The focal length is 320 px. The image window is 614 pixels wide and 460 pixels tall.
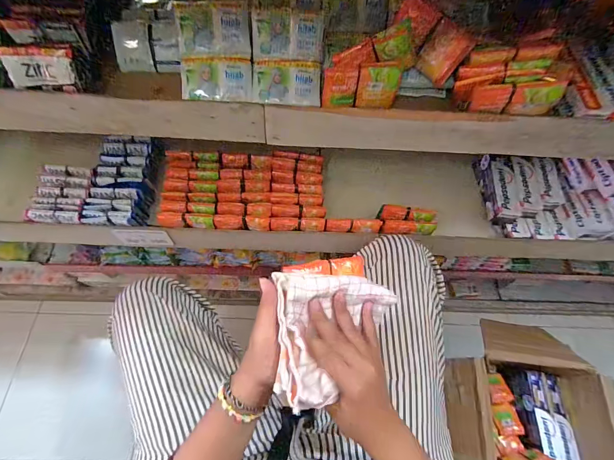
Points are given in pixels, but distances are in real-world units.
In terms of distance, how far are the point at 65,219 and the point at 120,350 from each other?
25.5 cm

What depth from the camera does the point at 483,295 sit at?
1.08 metres

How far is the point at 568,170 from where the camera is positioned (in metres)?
0.66

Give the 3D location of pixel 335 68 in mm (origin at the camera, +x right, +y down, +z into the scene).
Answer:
(36, -203, 402)

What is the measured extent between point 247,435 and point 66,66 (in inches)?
19.05

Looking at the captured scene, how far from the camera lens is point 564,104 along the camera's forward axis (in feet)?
1.52

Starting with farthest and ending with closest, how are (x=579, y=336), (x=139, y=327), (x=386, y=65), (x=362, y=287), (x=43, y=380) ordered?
(x=579, y=336) > (x=43, y=380) > (x=139, y=327) > (x=386, y=65) > (x=362, y=287)

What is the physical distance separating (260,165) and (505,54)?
43.0 cm

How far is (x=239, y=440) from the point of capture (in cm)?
34.3

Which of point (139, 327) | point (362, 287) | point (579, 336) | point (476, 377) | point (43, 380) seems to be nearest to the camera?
point (362, 287)

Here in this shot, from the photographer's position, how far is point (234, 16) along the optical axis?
392 millimetres

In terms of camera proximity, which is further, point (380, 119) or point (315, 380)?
point (380, 119)

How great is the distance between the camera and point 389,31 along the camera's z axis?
1.261 ft

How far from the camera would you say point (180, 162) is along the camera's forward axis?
635 mm

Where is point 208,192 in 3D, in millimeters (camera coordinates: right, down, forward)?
(-186, -72, 606)

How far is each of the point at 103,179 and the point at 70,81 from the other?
0.843 feet

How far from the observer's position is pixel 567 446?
717mm

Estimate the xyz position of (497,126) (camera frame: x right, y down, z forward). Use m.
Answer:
(0.266, -0.146, 0.448)

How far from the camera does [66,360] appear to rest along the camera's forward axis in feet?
3.37

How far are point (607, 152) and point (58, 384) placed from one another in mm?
1543

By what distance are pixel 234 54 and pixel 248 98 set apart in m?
0.06

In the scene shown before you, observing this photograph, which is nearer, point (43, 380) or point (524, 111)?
point (524, 111)

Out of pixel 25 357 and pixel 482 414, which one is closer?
pixel 482 414
